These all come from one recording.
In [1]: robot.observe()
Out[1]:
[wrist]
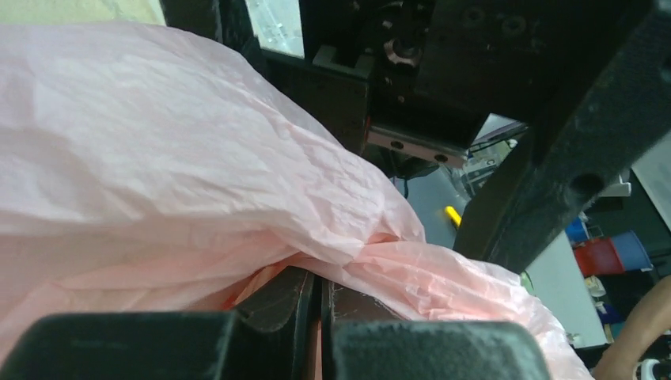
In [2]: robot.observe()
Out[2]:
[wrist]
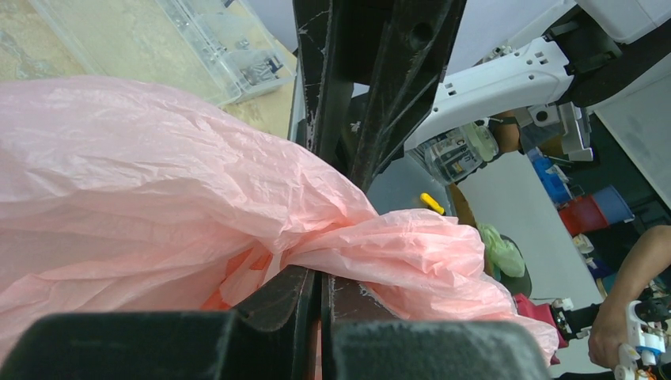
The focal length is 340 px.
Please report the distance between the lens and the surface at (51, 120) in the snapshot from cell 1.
The surface at (51, 120) in the snapshot from cell 1 lies at roughly 79 millimeters from the camera.
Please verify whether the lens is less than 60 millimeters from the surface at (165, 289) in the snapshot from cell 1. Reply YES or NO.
NO.
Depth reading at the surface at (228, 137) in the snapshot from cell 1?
From the lens, the surface at (228, 137) in the snapshot from cell 1 is about 93 millimeters away.
